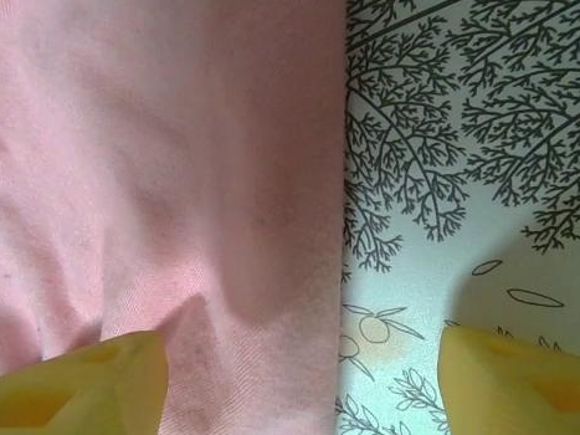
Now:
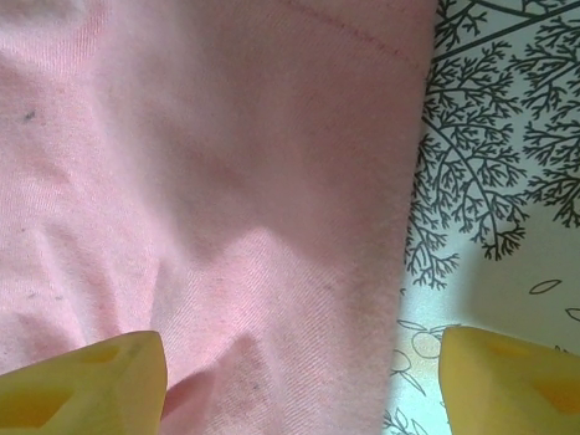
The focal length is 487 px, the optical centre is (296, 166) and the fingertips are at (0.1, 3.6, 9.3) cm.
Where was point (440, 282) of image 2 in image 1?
[385, 265]
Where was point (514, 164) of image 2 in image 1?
[453, 142]
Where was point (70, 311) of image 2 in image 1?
[19, 289]
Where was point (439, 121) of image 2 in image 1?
[378, 99]
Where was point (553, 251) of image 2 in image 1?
[493, 231]
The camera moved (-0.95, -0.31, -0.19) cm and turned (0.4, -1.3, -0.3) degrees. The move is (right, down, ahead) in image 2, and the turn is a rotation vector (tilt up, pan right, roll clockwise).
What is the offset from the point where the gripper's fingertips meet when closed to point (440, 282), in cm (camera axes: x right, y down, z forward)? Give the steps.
Same point in image 1: (385, 265)
Lens distortion: small
Corrected for the turn = (385, 265) rotated by (-0.4, 1.3, 0.3) degrees = (396, 269)
Shift in x = 396 - 440 = -44 px
Pixels from centre = 396 - 296 = 100 px
Depth = (focal length × move right - pixels from centre × move ahead) / shift = (487 × (-0.95) - 100 × (-0.19)) / (-44) = (-462.65 - (-19)) / (-44) = -443.65 / (-44) = 10.1 cm
Right of the camera = (x - centre x) × depth / focal length = (440 - 296) × 10.1 / 487 = 3.0 cm
Down from the camera = (y - centre y) × depth / focal length = (282 - 166) × 10.1 / 487 = 2.4 cm
Offset = (right, down, depth) - fingertips = (3.0, 2.4, 10.1) - (0.1, 3.6, 9.3) = (2.9, -1.2, 0.8) cm
Between the fingers? maybe
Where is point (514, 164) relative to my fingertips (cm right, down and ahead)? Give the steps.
Same point in image 1: (453, 142)
Lens distortion: small
Corrected for the turn = (453, 142) rotated by (-0.4, 1.3, 0.3) degrees = (465, 146)
Shift in x = 465 - 514 = -49 px
Pixels from centre = 465 - 296 = 169 px
Depth = (focal length × move right - pixels from centre × move ahead) / shift = (487 × (-0.95) - 169 × (-0.19)) / (-49) = (-462.65 - (-32.11)) / (-49) = -430.54 / (-49) = 8.8 cm
Right of the camera = (x - centre x) × depth / focal length = (514 - 296) × 8.8 / 487 = 3.9 cm
Down from the camera = (y - centre y) × depth / focal length = (164 - 166) × 8.8 / 487 = 0.0 cm
Offset = (right, down, depth) - fingertips = (3.9, 0.0, 8.8) - (0.1, 3.6, 9.3) = (3.8, -3.6, -0.5) cm
Between the fingers? no
